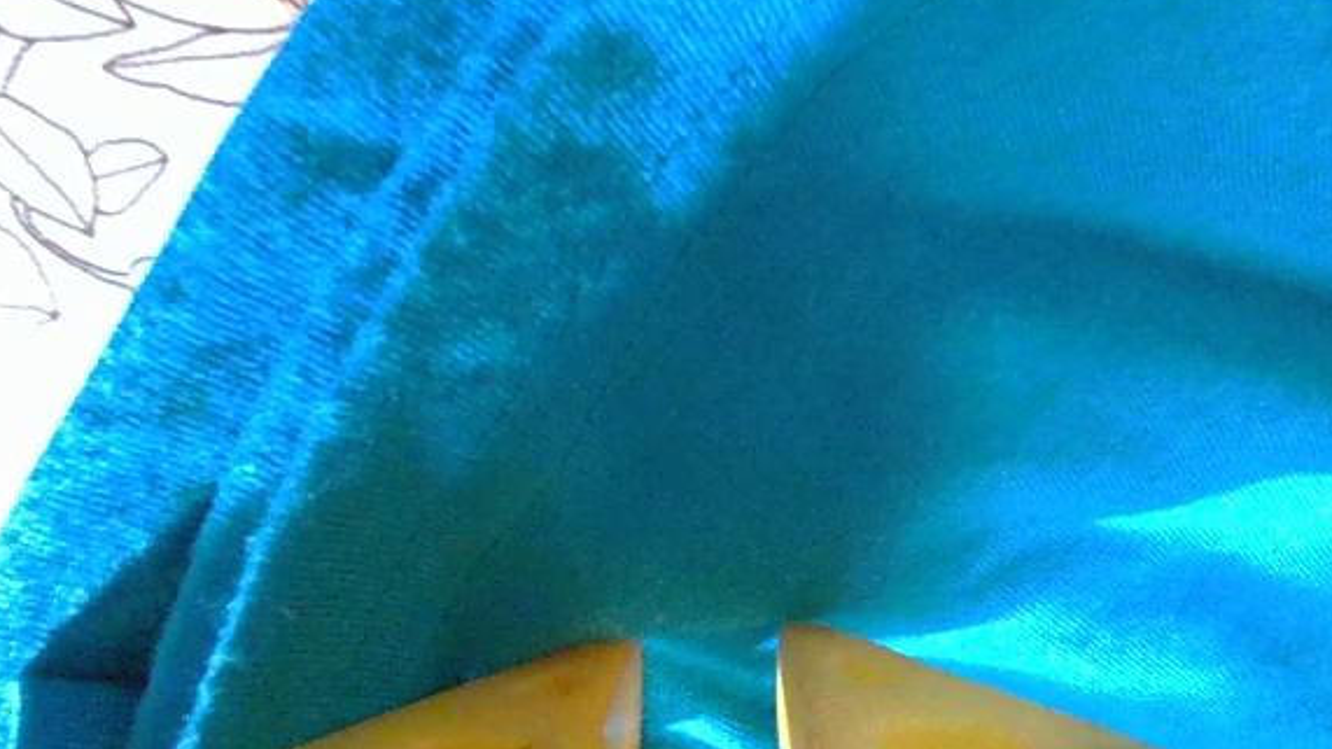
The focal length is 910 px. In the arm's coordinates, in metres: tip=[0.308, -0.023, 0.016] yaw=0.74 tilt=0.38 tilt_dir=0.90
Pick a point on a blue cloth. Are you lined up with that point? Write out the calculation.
Blue cloth: at (854, 206)
Going straight down, the gripper lands at: (706, 674)
Offset right in the picture: about 0.012 m
Offset up in the picture: about 0.049 m
Picture right, in the arm's axes = (cos(yaw), sin(yaw)) = (cos(0.74), sin(0.74)) = (0.738, 0.674)
Picture up, in the arm's axes = (-sin(yaw), cos(yaw)) = (-0.674, 0.738)
Move = offset right * picture right + offset up * picture up = 0.012 * (0.738, 0.674) + 0.049 * (-0.674, 0.738) = (-0.024, 0.044) m
Target = tip + move = (0.308, -0.023) + (-0.024, 0.044) = (0.284, 0.021) m
Length of the move = sqrt((-0.024)^2 + 0.044^2) = 0.050 m
Lined up (within 0.02 m)? 0.050 >= 0.02, so no
